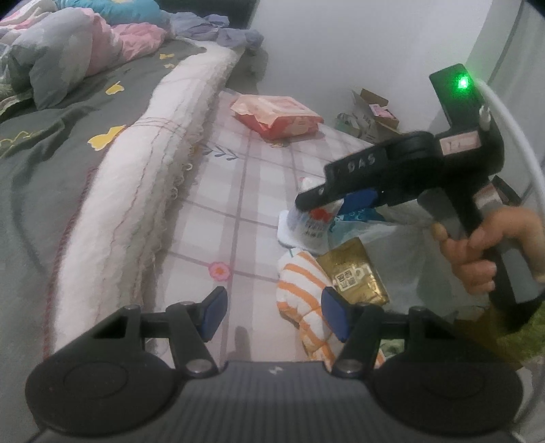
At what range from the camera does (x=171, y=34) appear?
88.3cm

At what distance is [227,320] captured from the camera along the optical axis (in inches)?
7.76

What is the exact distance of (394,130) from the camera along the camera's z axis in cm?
158.8

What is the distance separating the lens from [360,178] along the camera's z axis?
156 mm

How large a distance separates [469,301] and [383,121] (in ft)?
5.729

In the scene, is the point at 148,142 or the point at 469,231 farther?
the point at 148,142

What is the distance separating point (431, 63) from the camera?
1284mm

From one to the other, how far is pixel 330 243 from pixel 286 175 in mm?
152

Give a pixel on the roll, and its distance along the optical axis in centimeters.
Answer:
(312, 222), 24.7 centimeters

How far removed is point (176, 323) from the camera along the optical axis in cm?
8.2

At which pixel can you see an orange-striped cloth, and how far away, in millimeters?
(307, 293), 197 millimeters

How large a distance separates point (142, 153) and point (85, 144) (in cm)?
8.0

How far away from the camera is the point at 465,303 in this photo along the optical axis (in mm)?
211

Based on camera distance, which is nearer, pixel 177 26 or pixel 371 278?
pixel 371 278

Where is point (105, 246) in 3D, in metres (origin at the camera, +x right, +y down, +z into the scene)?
(-0.112, 0.008, 0.139)

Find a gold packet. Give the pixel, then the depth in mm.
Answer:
(354, 276), 222 mm

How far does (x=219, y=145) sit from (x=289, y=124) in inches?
6.17

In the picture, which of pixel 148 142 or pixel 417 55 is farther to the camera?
pixel 417 55

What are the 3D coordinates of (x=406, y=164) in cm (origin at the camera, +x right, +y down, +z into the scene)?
(7.8, -4.2, 13.4)

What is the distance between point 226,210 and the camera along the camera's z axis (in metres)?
0.284
